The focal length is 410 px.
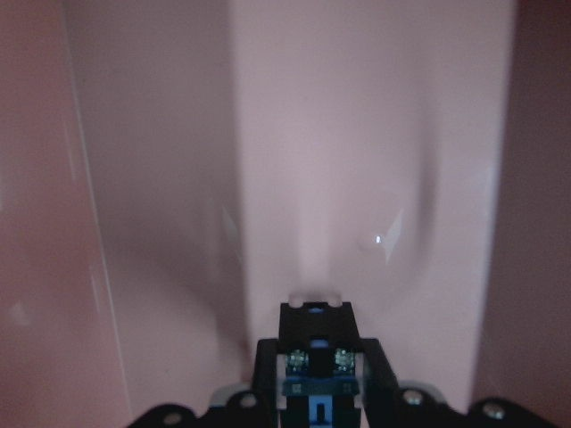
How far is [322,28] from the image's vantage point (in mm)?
143

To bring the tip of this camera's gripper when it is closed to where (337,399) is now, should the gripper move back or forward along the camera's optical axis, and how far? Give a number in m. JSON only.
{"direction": "back", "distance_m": 0.024}

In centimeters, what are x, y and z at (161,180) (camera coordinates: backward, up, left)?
(-15.8, 1.3, 4.8)

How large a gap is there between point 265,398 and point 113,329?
0.303 ft

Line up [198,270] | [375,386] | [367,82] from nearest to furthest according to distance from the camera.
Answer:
[375,386] < [367,82] < [198,270]

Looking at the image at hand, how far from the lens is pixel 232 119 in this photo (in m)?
0.152

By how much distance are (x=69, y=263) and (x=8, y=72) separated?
0.216 feet

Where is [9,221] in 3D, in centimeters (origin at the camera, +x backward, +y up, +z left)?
(-12.1, -0.2, 8.1)

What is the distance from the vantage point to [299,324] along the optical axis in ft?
0.502

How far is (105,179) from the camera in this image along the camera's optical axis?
159mm

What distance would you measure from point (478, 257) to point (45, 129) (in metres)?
0.166

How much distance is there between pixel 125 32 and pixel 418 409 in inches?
5.90

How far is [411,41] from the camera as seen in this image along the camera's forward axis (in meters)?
0.144

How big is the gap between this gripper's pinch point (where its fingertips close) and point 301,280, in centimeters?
3.3

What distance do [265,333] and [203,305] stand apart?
0.029 m

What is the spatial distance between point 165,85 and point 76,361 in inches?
4.20

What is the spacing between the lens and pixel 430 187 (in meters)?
0.159

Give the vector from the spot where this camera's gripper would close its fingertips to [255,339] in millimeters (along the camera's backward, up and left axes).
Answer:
(-18, 4, 26)

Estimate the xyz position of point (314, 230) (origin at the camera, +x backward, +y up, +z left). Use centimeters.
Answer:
(-16.5, -0.6, -1.1)

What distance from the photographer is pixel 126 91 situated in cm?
14.9

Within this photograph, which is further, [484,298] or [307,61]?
[484,298]

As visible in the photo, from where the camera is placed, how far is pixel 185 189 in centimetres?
15.9

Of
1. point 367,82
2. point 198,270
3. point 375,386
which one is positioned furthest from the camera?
point 198,270

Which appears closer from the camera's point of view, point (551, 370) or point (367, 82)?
point (367, 82)

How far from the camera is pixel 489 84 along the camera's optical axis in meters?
0.147

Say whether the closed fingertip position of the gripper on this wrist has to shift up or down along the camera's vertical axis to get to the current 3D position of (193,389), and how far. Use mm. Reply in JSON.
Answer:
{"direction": "down", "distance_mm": 20}

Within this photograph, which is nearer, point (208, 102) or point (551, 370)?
point (208, 102)
